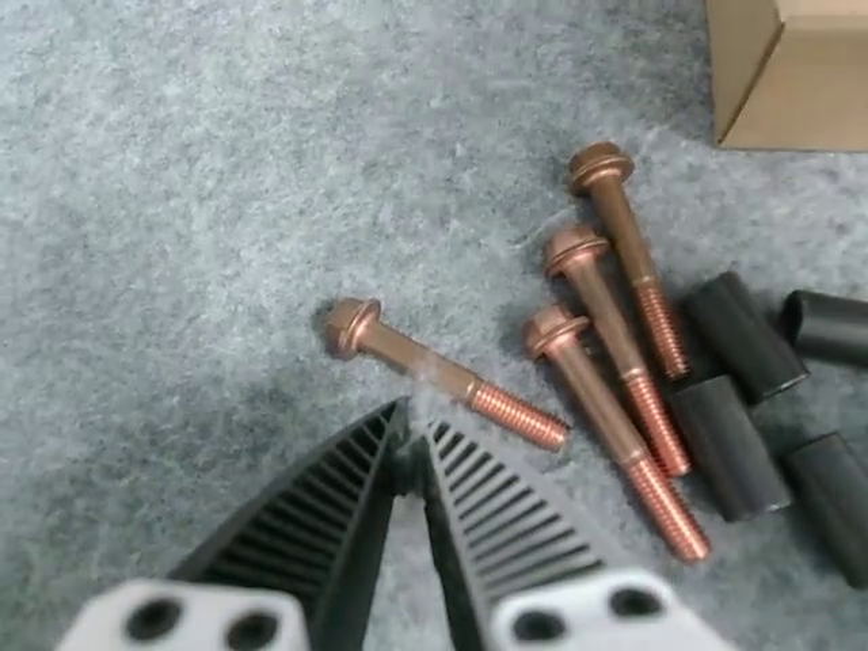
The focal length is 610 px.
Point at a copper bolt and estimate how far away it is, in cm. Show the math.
Position in the image: (552, 331)
Opposite edges: (544, 309), (679, 557)
Size in the image = sqrt((679 - 544)^2 + (557 - 309)^2) = 282 px
Real size ≈ 7.0 cm
Depth = focal length * real size / size in the image = 610 * 7.0 / 282 = 15.1 cm
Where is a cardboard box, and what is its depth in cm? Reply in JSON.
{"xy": [788, 57], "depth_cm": 15.6}
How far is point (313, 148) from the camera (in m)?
0.209
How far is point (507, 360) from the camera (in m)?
0.176
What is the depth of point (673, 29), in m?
0.213
